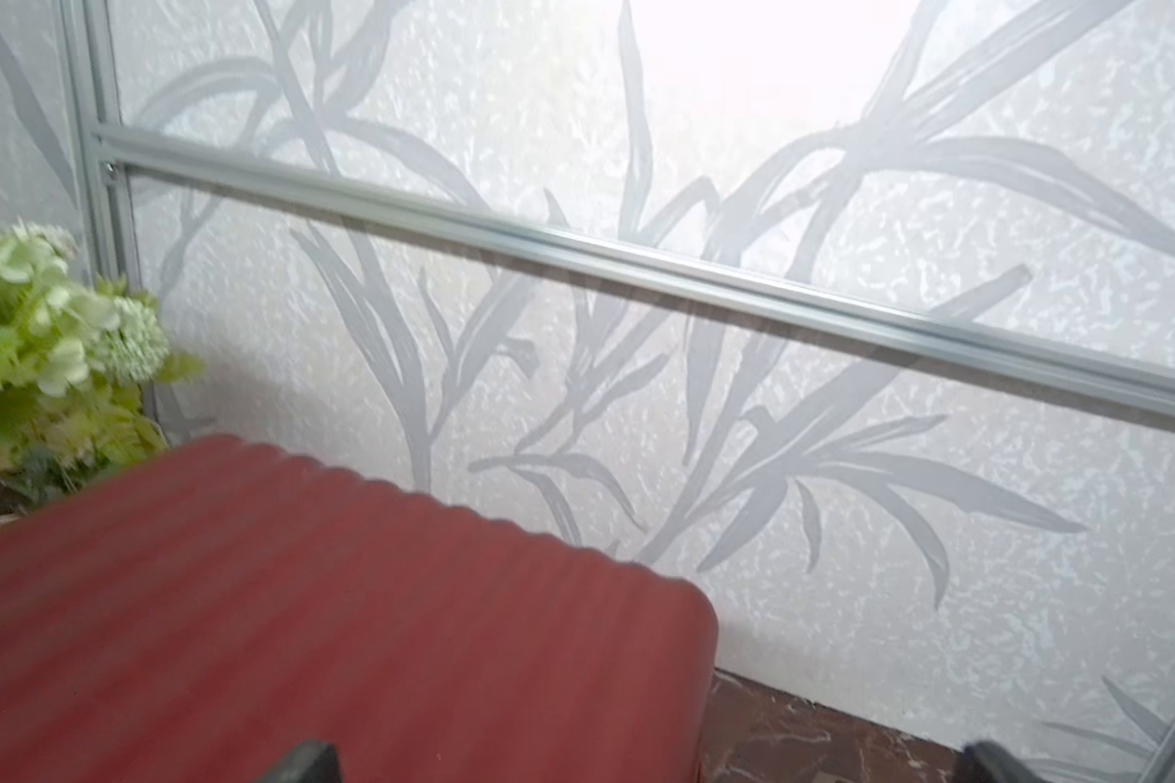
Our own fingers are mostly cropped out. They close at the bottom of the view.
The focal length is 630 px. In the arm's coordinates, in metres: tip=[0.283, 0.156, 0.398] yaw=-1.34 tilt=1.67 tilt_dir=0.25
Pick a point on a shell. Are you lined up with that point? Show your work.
Shell: pixel (202, 670)
Where the gripper would land if lowered vertically: below the image
Offset right in the image ≈ -0.179 m
Offset up in the image ≈ 0.147 m
Image right, in the arm's axes = (cos(yaw), sin(yaw)) = (cos(-1.34), sin(-1.34)) = (0.229, -0.973)
Image up, in the arm's axes = (-sin(yaw), cos(yaw)) = (0.973, 0.229)
Move = offset right * image right + offset up * image up = -0.179 * (0.229, -0.973) + 0.147 * (0.973, 0.229) = (0.102, 0.208) m
Goal = tip + move = (0.283, 0.156) + (0.102, 0.208) = (0.385, 0.364) m
Distance to move = sqrt(0.102^2 + 0.208^2) = 0.232 m
Lined up (within 0.02 m)? 0.232 >= 0.02, so no
